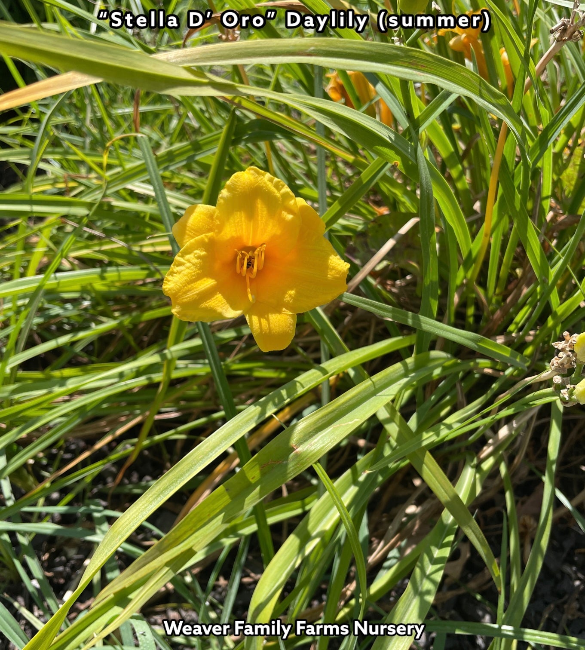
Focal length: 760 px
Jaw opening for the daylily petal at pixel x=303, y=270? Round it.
3 cm

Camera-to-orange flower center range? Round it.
30 cm

